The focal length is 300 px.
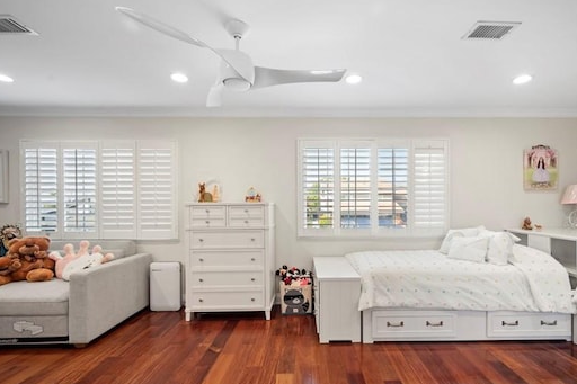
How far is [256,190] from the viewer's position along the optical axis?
408cm

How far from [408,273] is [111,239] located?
3.70 metres

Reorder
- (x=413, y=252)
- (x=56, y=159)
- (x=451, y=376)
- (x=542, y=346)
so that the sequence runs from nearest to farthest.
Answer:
(x=451, y=376), (x=542, y=346), (x=413, y=252), (x=56, y=159)

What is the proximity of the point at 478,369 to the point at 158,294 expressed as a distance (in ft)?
11.6

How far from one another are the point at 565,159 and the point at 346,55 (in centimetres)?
347

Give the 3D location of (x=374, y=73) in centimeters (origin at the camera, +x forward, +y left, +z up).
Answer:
(289, -84, 112)

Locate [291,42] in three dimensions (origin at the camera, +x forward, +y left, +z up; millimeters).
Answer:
(2374, -35, 1134)

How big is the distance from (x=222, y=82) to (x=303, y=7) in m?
0.74

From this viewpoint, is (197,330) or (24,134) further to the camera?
(24,134)

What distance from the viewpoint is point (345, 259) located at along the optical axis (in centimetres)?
368

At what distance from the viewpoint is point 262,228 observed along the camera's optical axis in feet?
11.3

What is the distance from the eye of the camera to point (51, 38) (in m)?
2.51

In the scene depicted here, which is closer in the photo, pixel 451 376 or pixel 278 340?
pixel 451 376

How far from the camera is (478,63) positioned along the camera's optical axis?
8.54 feet

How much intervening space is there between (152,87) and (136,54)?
729 mm

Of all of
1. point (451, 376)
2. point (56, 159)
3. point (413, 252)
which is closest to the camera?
point (451, 376)

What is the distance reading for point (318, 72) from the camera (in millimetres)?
2179

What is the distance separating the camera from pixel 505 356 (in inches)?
94.0

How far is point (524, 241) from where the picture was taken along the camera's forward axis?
11.8ft

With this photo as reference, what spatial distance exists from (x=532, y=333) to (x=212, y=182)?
389 centimetres

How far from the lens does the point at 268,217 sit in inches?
139

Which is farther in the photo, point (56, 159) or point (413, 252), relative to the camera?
point (56, 159)

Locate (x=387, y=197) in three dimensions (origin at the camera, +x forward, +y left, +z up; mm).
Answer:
(3899, -1317, -78)
